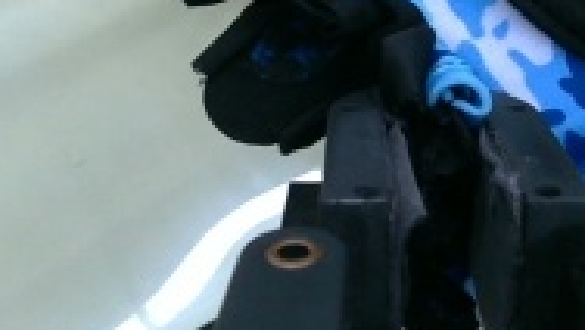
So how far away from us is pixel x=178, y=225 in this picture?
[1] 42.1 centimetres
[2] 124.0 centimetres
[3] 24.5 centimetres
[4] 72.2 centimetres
3
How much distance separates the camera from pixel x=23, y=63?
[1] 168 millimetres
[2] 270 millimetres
2
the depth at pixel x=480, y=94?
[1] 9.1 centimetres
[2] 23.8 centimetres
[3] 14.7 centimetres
1
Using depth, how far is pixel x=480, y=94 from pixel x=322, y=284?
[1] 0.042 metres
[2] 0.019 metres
1
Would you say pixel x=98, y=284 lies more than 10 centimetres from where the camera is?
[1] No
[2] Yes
2
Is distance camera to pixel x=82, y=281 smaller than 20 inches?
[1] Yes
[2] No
1
